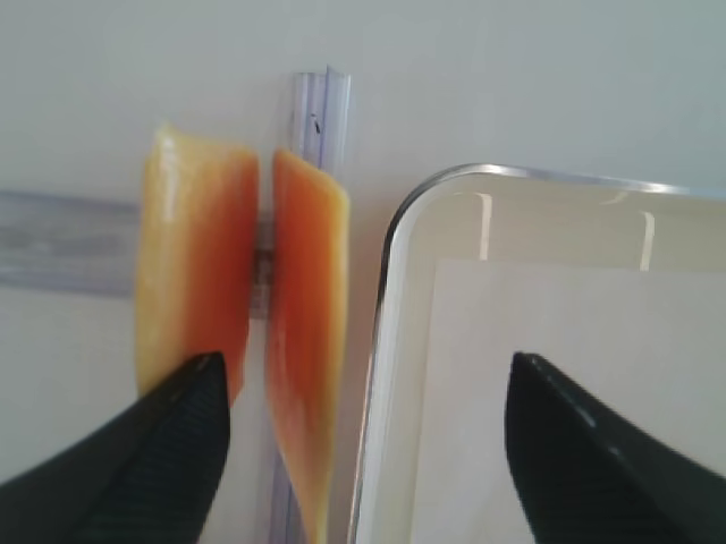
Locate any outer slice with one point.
(194, 283)

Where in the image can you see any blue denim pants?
I don't see any blue denim pants in this image.

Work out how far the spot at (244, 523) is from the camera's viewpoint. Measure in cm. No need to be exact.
22cm

